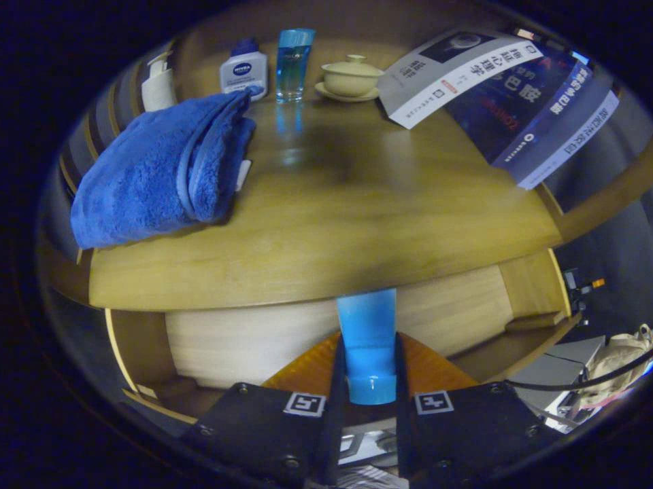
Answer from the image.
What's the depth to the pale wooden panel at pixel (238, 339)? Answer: about 22.8cm
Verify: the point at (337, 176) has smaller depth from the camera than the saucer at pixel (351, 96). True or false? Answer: true
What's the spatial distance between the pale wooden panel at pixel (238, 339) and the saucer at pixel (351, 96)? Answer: about 36.6cm
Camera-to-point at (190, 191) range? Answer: about 11.5cm
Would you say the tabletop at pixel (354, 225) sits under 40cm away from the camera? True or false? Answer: true
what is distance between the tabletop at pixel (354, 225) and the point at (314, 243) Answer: about 3.3cm
